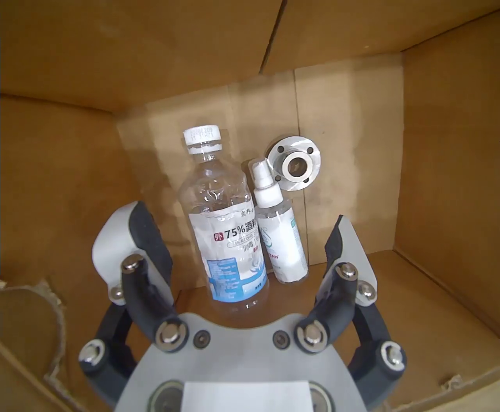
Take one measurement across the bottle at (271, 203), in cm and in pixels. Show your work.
Physical size ~ 13.3 cm
Edge pixels: (260, 159), (292, 282)
Size in the image = sqrt((292 - 260)**2 + (282 - 159)**2) = 127 px
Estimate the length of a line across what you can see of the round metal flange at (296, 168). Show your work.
Physical size ~ 5.5 cm
Edge pixels: (287, 137), (303, 188)
Size in the image = sqrt((303 - 287)**2 + (188 - 137)**2) = 53 px
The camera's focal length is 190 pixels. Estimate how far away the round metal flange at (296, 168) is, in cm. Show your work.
Depth = focal length * physical size / size in the image = 190 * 5.5 / 53 = 19.7 cm
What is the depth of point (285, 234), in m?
0.18
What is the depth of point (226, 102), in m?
0.17
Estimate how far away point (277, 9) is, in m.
0.08
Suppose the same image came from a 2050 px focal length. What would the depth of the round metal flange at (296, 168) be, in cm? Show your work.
Depth = focal length * physical size / size in the image = 2050 * 5.5 / 53 = 212.7 cm
